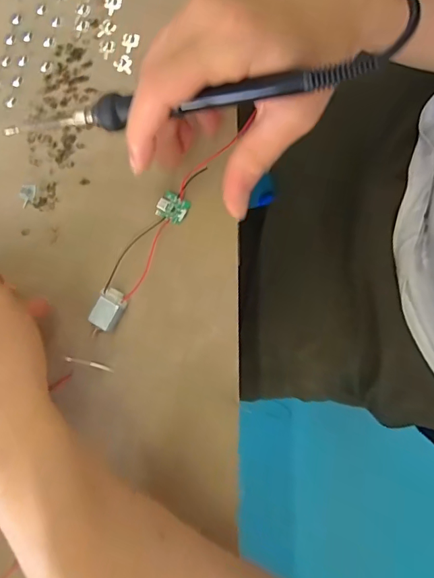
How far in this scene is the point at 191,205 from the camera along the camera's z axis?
0.960ft

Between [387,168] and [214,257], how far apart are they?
22.5 cm

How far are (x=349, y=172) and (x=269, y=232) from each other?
0.096m

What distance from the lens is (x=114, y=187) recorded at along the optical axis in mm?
296

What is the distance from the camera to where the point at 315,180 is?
0.437m

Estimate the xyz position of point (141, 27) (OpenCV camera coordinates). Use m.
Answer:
(-0.057, -0.198, 0.291)

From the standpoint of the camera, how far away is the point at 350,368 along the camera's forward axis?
445mm

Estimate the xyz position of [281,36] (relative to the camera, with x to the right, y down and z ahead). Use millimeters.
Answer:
(31, -120, 190)

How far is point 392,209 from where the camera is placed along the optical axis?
438 millimetres

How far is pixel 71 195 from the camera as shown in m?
0.295

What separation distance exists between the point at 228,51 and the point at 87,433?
0.237m

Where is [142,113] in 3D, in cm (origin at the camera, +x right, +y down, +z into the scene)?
(-3.7, -8.7, 20.1)

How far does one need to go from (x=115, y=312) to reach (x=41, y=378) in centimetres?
7.2

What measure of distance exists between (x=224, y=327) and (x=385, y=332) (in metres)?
0.203

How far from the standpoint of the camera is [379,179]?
1.413 feet

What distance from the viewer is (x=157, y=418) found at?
0.303 meters

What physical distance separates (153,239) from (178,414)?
10.8cm

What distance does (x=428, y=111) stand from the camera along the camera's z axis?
0.429 m
